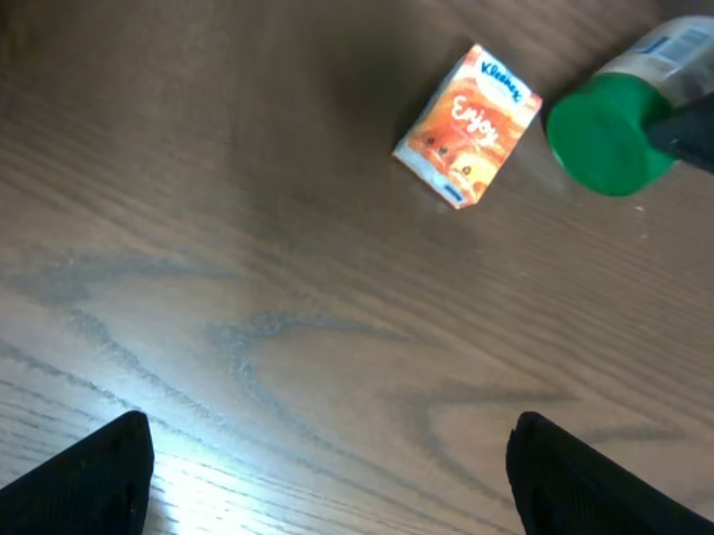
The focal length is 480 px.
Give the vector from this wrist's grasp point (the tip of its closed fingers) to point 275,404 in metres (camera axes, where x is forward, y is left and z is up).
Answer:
(0.163, 0.037, -0.040)

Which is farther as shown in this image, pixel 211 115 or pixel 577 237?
pixel 577 237

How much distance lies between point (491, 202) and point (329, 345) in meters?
0.129

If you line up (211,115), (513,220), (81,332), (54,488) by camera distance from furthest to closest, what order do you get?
1. (513,220)
2. (211,115)
3. (81,332)
4. (54,488)

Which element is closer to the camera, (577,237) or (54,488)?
(54,488)

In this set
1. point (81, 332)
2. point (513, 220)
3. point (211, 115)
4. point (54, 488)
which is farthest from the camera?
point (513, 220)

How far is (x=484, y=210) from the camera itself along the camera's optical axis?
29.3cm

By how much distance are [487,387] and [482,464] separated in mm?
45

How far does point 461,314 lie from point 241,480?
15.3 cm

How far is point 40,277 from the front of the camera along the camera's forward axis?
0.232 meters

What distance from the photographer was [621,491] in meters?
0.065

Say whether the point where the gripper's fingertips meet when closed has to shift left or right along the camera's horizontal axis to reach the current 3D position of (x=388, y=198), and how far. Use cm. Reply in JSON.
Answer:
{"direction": "right", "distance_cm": 2.5}

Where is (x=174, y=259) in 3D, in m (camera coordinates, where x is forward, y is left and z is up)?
(0.248, 0.096, 0.004)

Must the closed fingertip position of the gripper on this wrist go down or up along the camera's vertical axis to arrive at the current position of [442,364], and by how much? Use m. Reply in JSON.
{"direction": "down", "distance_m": 0.022}

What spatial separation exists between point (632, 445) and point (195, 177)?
309 mm

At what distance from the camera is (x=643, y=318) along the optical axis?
0.317 m

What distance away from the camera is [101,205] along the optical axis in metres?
0.240

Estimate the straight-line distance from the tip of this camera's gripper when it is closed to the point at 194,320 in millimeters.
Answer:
174

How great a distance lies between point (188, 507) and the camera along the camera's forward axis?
245 mm

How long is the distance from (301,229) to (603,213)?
19.2cm

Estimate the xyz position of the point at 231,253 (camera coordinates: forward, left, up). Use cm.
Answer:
(25.6, 6.8, 0.8)

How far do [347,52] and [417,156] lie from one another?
7.6 cm

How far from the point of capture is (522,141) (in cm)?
30.1

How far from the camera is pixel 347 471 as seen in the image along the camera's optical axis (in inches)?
10.49

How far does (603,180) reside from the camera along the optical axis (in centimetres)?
28.5

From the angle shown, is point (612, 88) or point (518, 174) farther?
point (518, 174)

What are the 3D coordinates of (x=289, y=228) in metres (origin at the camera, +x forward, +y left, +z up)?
(0.264, 0.038, 0.022)
